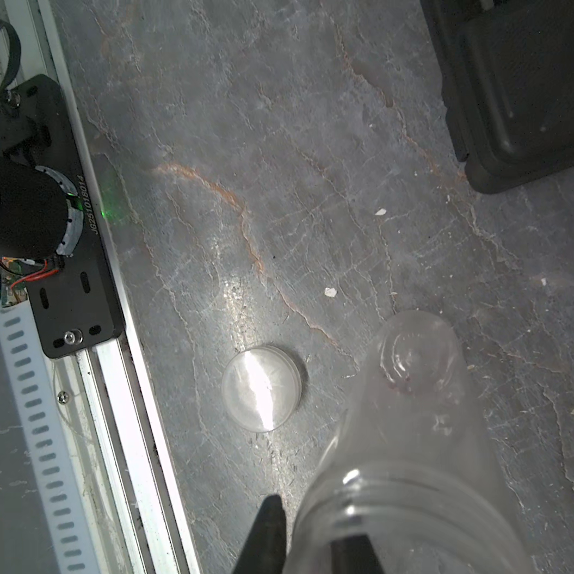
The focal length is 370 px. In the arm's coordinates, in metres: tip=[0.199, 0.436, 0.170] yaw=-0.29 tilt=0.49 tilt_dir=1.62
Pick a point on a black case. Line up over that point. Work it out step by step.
Black case: at (569, 80)
Spot straight below the gripper: (350, 397)
Gap right in the picture: about 0.099 m
Gap up in the picture: about 0.150 m
Picture right, in the arm's axes = (cos(yaw), sin(yaw)) = (cos(-0.29), sin(-0.29)) = (0.958, -0.286)
Picture up, in the arm's axes = (-sin(yaw), cos(yaw)) = (0.286, 0.958)
Move = gap right * picture right + gap up * picture up = 0.099 * (0.958, -0.286) + 0.150 * (0.286, 0.958) = (0.138, 0.115) m
Target = tip + move = (0.199, 0.436) + (0.138, 0.115) = (0.337, 0.551) m
Distance to move = sqrt(0.138^2 + 0.115^2) = 0.180 m
Already lined up (within 0.02 m)? 0.180 >= 0.02, so no
